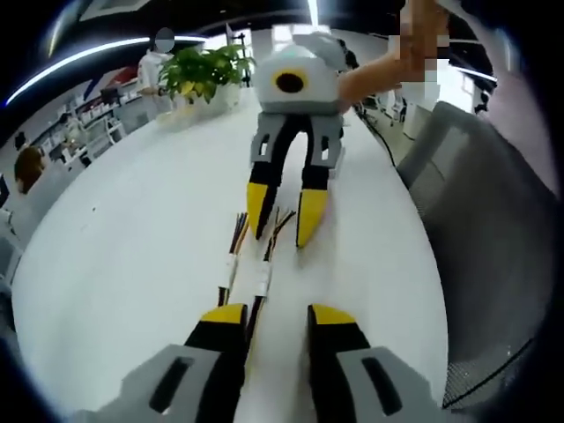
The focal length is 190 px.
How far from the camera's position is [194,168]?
313mm

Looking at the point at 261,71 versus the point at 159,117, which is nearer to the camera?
the point at 261,71

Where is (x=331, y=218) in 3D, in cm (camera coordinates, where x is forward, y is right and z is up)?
(21.3, 5.9, -0.1)

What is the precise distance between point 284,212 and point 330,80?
153 mm

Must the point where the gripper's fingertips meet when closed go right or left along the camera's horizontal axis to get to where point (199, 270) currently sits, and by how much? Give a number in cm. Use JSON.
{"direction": "left", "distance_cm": 7.9}

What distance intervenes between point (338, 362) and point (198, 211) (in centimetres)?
22.7

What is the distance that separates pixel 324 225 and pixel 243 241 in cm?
9.1

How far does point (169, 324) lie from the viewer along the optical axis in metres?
0.124

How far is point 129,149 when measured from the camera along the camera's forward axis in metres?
0.501

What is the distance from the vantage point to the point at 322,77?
0.118m

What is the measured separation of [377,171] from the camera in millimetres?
289

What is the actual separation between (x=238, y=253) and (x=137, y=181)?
30.9 cm

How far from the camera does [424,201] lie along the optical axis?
227mm

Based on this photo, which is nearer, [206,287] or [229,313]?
[229,313]

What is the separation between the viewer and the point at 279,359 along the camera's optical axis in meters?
0.110

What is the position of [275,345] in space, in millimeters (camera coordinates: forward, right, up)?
(119, -5, -99)

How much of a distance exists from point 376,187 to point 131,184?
471 mm

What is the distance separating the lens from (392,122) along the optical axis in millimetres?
3427

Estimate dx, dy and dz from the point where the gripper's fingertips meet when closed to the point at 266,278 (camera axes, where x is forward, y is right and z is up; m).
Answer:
(0.037, -0.011, -0.005)

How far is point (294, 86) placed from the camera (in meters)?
0.127

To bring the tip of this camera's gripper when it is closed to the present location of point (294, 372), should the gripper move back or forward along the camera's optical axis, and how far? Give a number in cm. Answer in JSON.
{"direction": "back", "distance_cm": 2.2}

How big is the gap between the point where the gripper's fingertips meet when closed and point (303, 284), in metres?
0.040

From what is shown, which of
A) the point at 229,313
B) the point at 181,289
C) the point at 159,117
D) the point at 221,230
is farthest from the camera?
the point at 159,117

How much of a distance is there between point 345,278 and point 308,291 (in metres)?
0.036

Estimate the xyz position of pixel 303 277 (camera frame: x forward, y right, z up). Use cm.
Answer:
(16.2, 2.0, -5.4)

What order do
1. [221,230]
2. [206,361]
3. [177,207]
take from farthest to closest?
[177,207], [221,230], [206,361]
